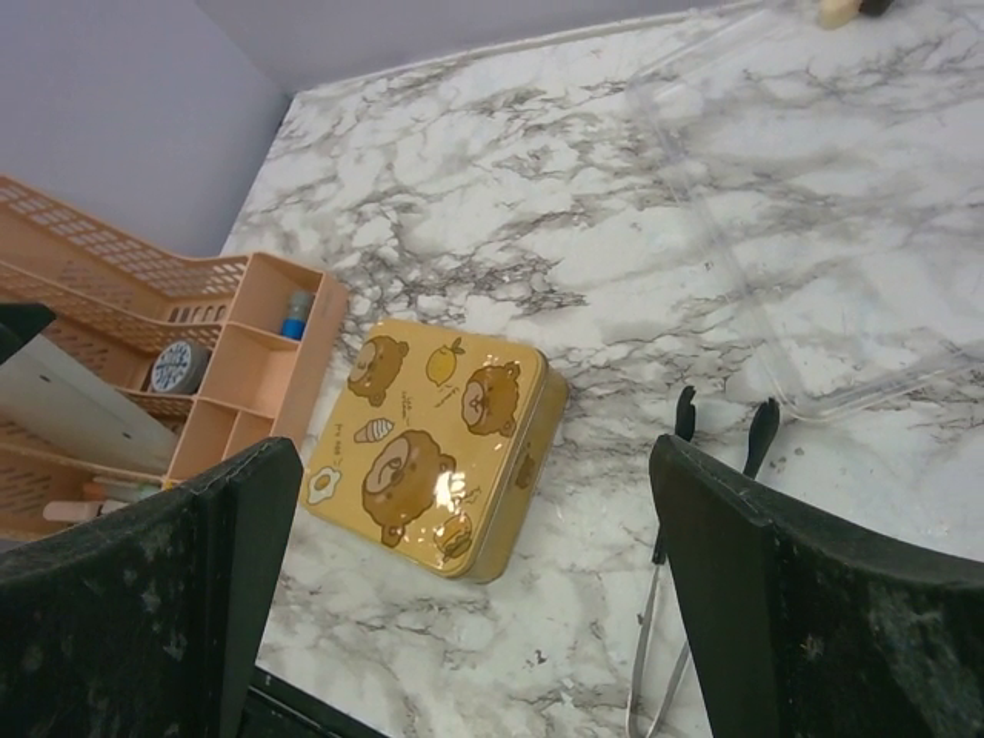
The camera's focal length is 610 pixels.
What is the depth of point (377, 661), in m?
0.484
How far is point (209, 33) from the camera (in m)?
0.829
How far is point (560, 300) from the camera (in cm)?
54.1
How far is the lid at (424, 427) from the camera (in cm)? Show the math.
Actual size ≈ 17.5 cm
Opposite edges: (380, 541), (462, 334)
Size in pixels = √((462 - 380)² + (541 - 334)²) = 223 px
Distance = focal length × actual size / size in pixels = 610 × 17.5 / 223 = 47.9 cm
